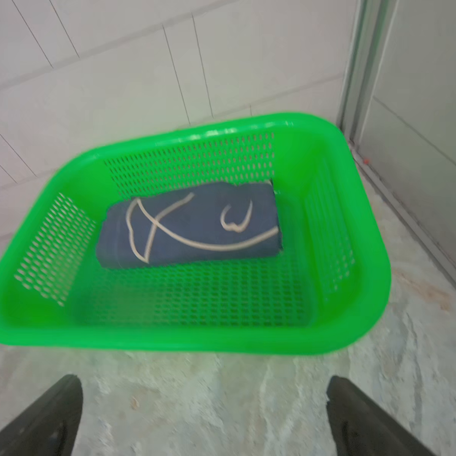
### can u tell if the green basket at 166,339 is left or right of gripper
left

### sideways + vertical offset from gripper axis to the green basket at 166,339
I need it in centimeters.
3.2 cm to the left, then 6.9 cm down

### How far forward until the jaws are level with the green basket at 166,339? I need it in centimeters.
8.4 cm

